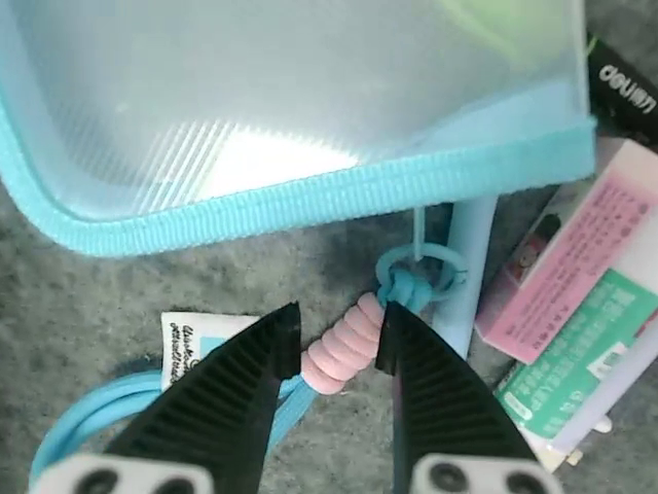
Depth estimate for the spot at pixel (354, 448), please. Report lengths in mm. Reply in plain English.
The spot at pixel (354, 448) is at a depth of 166 millimeters.
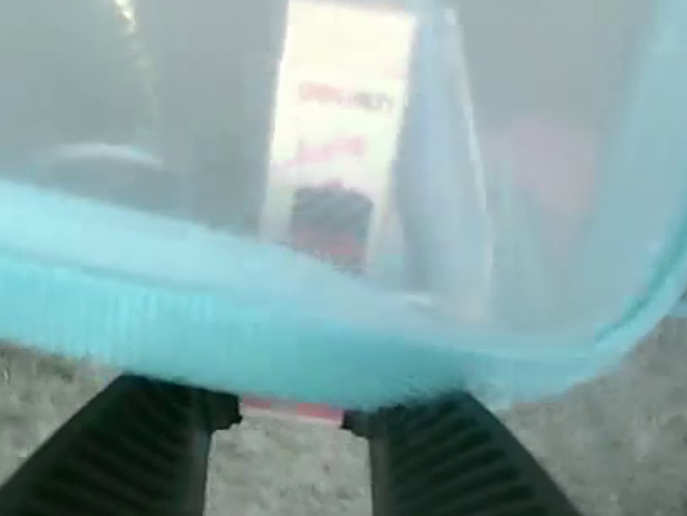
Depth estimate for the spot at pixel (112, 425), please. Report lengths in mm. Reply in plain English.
The spot at pixel (112, 425) is at a depth of 95 millimeters.
